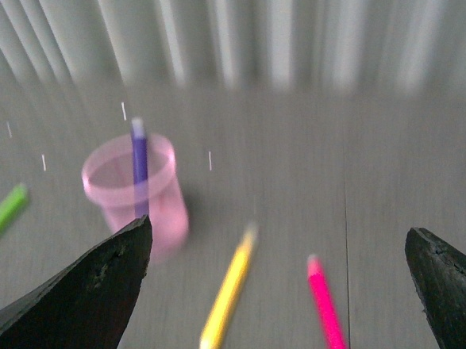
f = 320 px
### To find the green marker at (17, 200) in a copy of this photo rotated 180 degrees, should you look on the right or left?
right

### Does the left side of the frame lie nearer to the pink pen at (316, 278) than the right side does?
no

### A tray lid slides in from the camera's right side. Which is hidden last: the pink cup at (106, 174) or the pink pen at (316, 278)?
the pink cup

